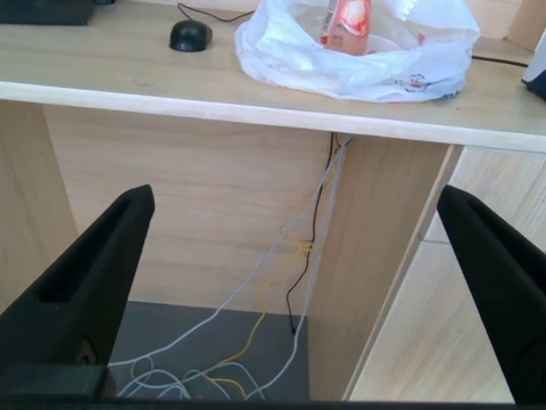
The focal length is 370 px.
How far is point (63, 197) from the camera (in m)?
1.03
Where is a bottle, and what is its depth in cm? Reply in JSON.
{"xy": [346, 29], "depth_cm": 50.1}
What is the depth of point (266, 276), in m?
1.17
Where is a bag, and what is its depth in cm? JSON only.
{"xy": [412, 66], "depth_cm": 39.0}
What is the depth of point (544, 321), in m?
0.08
